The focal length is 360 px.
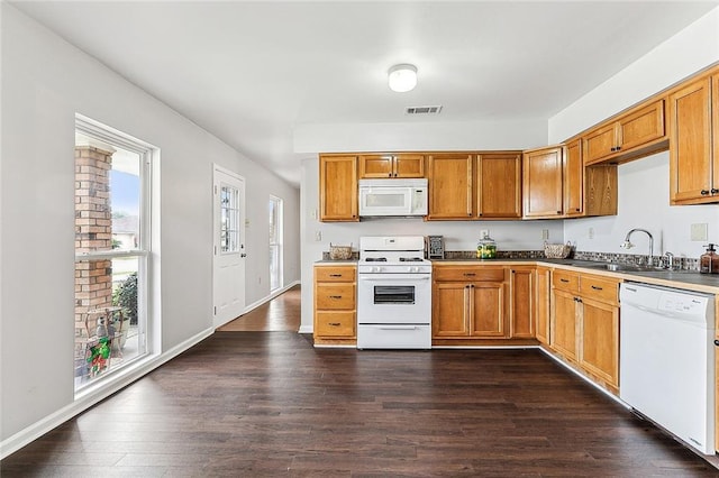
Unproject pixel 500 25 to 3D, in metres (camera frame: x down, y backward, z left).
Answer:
(-1.30, -2.21, -0.85)

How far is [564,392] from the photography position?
8.89 feet

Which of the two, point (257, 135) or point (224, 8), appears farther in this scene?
point (257, 135)

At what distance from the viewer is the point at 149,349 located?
3322 mm

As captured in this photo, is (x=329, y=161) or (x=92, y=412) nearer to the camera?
(x=92, y=412)

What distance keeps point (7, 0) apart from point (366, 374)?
3324 mm

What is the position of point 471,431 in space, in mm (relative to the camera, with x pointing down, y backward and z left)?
(1144, -2160, -664)

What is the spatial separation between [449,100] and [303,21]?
174 centimetres

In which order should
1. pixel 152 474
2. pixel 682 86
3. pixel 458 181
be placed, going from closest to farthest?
pixel 152 474, pixel 682 86, pixel 458 181

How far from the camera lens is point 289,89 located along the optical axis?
3137 mm

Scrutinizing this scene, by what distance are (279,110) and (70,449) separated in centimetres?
306

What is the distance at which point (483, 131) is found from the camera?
4.08 m

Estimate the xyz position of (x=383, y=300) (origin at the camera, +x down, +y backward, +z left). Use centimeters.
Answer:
(63, -377, -25)

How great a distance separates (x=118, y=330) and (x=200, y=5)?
8.39ft

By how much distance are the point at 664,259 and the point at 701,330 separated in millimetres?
1129

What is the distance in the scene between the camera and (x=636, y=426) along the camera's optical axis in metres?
2.22

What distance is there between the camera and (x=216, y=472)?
1.79 metres

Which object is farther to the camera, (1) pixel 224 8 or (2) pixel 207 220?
(2) pixel 207 220

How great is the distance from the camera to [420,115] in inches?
150

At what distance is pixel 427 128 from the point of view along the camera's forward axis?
4121 millimetres

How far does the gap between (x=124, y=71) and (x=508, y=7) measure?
8.97 ft

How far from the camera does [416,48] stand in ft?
8.13

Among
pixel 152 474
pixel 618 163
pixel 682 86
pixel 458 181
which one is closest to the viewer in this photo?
pixel 152 474
